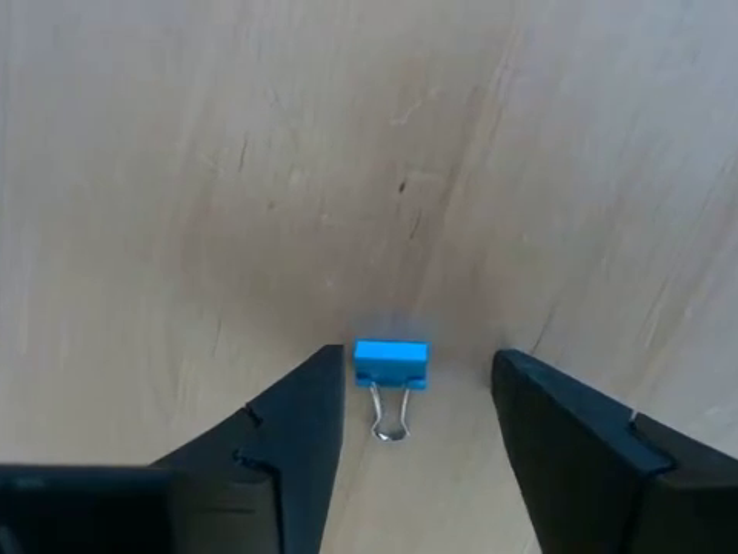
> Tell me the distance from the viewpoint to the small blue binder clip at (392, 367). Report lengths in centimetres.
10.1
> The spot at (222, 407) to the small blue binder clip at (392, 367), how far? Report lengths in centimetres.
3.9
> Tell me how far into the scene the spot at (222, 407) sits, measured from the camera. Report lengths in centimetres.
10.9
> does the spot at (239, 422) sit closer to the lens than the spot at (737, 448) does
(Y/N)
Y
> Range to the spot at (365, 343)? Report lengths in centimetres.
10.2
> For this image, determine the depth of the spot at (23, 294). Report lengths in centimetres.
10.6
